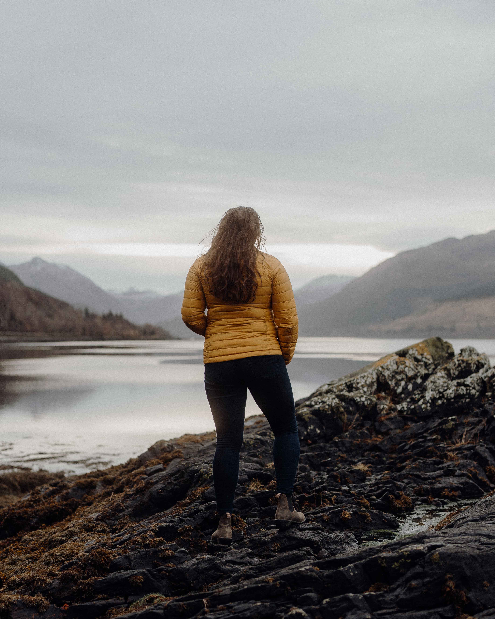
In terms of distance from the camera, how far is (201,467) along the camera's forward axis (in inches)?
283

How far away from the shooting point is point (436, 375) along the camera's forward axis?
1046 cm

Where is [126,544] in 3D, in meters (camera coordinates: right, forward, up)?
(-1.13, 5.44, -2.19)

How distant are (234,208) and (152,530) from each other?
10.4 feet

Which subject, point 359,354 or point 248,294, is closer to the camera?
point 248,294

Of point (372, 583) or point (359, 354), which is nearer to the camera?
point (372, 583)

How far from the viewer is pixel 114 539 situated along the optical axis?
231 inches

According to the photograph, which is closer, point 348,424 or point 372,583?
point 372,583

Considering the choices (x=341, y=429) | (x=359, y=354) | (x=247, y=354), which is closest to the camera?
(x=247, y=354)

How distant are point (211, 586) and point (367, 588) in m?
1.17

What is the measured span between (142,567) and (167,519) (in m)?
0.82

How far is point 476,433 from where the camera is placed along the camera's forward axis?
27.8 feet

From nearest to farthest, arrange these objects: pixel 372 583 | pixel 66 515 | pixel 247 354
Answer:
pixel 372 583
pixel 247 354
pixel 66 515

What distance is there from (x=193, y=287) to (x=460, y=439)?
5341 mm

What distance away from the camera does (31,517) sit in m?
7.97

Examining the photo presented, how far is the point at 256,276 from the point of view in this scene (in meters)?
4.93

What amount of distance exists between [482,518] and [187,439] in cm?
592

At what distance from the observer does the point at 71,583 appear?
4.81 meters

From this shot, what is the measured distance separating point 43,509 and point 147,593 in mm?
4085

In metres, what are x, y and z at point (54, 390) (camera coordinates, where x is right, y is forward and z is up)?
(-10.02, 30.06, -4.20)

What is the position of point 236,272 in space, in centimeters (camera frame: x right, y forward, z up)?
(-9, 488, 31)

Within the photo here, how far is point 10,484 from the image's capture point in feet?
39.6

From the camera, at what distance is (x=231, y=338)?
16.2 feet
